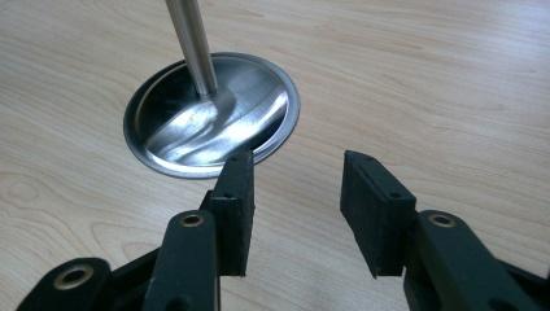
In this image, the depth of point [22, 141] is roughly 8.9 in.
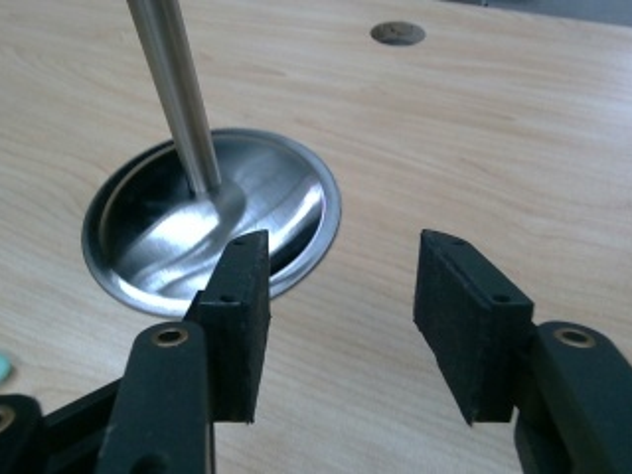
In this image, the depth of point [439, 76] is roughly 13.4 in.
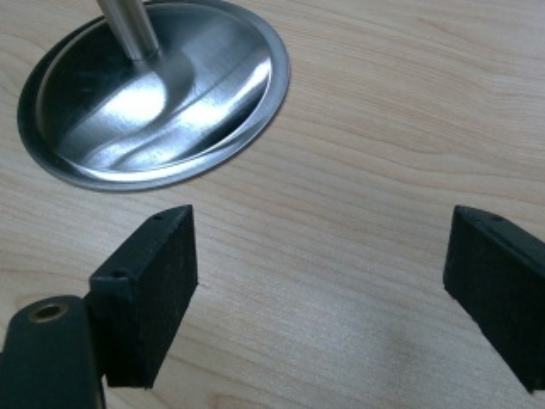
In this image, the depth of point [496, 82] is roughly 7.3 in.
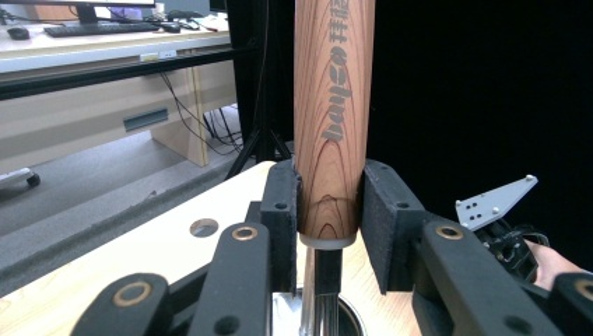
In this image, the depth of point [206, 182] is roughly 64.7 in.
